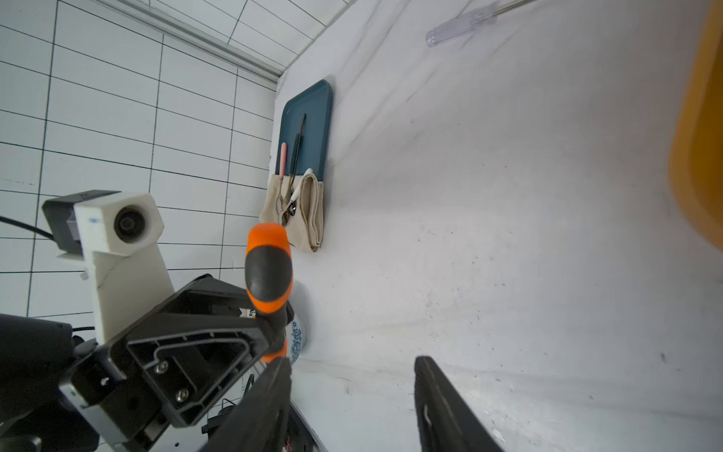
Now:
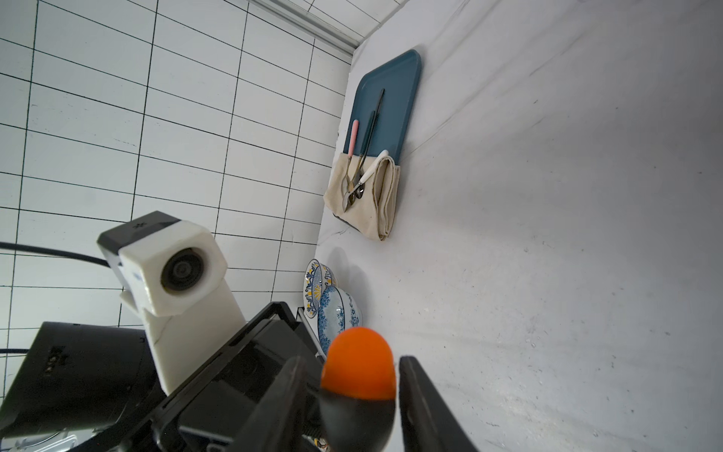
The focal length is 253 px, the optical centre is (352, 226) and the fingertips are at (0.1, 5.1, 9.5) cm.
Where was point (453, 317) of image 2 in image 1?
[376, 308]
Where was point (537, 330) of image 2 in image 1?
[432, 303]
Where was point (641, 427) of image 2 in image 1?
[499, 359]
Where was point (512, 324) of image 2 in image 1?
[416, 303]
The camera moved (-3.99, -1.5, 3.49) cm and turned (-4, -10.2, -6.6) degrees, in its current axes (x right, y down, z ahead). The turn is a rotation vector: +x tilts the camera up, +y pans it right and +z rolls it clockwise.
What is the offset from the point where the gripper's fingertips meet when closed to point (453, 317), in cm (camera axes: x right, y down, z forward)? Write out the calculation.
Same point in image 1: (376, 308)
Lens distortion: small
With the camera's turn undone = (376, 308) rotated by (4, 10.2, 6.6) degrees = (413, 296)
Disparity in x = 413 - 453 = -40 px
Pixels from centre = 413 - 352 = 61 px
Depth = (focal length × move right - pixels from centre × move ahead) / disparity = (253 × (-3.99) - 61 × 3.49) / (-40) = (-1009.47 - 212.89) / (-40) = -1222.36 / (-40) = 30.6 cm
Right of the camera ≈ 12.3 cm
Down from the camera ≈ 10.3 cm
Offset = (right, down, depth) - fingertips = (12.3, 10.3, 30.6) - (0.1, 5.1, 9.5) = (12.2, 5.2, 21.1) cm
If I closed now, would that point be between the fingertips? no
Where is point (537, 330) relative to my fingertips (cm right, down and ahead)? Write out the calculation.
Same point in image 1: (432, 303)
Lens distortion: small
With the camera's turn undone = (432, 303) rotated by (4, 10.2, 6.6) degrees = (473, 301)
Disparity in x = 473 - 537 = -64 px
Pixels from centre = 473 - 352 = 121 px
Depth = (focal length × move right - pixels from centre × move ahead) / disparity = (253 × (-3.99) - 121 × 3.49) / (-64) = (-1009.47 - 422.29) / (-64) = -1431.76 / (-64) = 22.4 cm
Right of the camera ≈ 16.5 cm
Down from the camera ≈ 8.6 cm
Offset = (right, down, depth) - fingertips = (16.5, 8.6, 22.4) - (0.1, 5.1, 9.5) = (16.4, 3.5, 12.9) cm
If I closed now, would that point be between the fingertips? no
